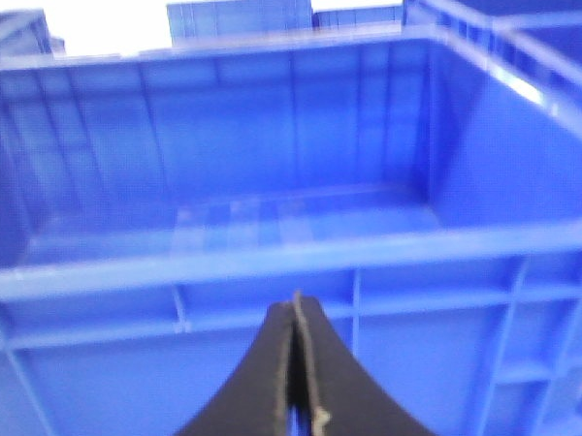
### what depth is the spot at pixel x=158, y=118 at
Roughly 42.6 cm.

### Estimate the distance between the camera and the spot at pixel x=371, y=243.
17.2 cm, roughly.

### the depth at the spot at pixel x=128, y=327?
The spot at pixel x=128, y=327 sits about 17.9 cm away.

### between the spot at pixel x=501, y=388 and the spot at pixel x=127, y=113 which is further from camera
The farther one is the spot at pixel x=127, y=113.

### Check the photo: how much farther is the spot at pixel x=117, y=94 than the spot at pixel x=502, y=98?
Roughly 10.9 cm farther from the camera.

### How far is the spot at pixel x=127, y=113 away from the spot at pixel x=502, y=98?
Approximately 30.5 cm.

